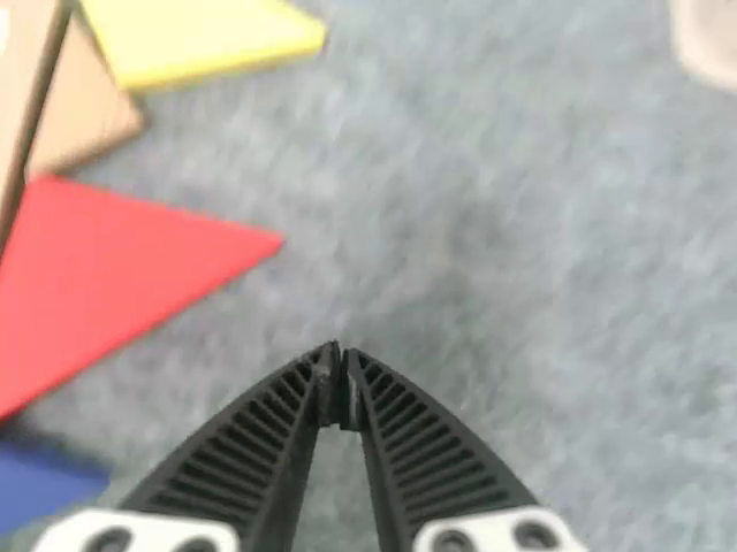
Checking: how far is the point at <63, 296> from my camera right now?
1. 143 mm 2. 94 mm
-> 1
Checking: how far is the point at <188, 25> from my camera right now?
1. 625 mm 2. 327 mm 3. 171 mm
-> 3
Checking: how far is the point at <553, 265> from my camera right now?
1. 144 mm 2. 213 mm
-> 2
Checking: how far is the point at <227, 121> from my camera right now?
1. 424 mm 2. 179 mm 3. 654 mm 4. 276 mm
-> 2
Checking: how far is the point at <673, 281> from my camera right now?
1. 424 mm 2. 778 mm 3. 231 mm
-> 3
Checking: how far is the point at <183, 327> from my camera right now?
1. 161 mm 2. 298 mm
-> 1
